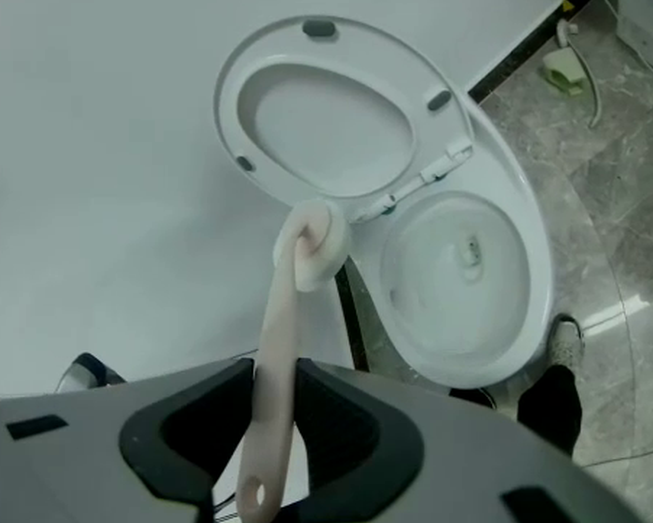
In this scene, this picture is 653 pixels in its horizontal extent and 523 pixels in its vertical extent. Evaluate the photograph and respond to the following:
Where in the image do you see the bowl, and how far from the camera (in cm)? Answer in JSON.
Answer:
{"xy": [461, 267], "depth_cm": 60.1}

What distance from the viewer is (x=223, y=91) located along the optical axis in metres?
0.250

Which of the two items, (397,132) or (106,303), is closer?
(397,132)

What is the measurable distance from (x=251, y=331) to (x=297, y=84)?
2.585ft

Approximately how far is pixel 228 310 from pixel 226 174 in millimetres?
526

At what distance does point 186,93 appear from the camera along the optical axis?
413 mm

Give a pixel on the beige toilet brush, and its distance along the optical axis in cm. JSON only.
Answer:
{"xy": [268, 387], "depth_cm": 9.9}

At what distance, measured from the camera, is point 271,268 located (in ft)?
3.158

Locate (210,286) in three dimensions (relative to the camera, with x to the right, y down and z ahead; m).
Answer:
(-0.446, 0.100, 0.765)

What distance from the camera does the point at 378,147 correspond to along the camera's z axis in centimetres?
38.2

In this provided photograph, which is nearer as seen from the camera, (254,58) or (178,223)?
(254,58)

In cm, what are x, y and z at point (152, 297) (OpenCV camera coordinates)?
(-60.6, 13.6, 61.2)

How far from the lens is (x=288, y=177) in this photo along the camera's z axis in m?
0.417

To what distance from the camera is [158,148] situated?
1.730ft

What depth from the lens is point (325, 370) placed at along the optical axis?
0.096m

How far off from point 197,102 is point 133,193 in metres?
0.504

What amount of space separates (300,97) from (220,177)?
0.566 metres

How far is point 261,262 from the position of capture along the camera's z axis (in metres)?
0.944

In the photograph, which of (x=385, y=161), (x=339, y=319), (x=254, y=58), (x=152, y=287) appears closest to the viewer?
(x=254, y=58)
